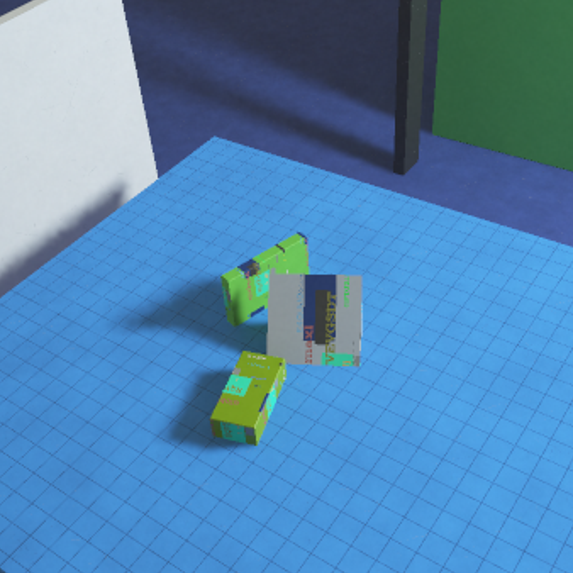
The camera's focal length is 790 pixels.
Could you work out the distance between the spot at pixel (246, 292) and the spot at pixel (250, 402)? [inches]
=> 5.7 inches
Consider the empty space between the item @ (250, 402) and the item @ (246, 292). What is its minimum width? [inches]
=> 2.5 inches
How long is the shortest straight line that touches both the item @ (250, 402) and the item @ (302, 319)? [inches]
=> 0.5 inches
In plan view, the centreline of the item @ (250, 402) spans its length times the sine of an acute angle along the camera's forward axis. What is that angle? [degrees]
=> 72°
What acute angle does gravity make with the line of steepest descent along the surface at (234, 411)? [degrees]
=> 90°
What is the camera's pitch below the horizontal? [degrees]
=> 41°
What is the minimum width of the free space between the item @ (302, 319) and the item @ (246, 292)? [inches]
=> 0.9 inches
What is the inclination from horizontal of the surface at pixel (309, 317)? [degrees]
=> 48°
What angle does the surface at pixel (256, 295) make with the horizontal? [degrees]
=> 90°
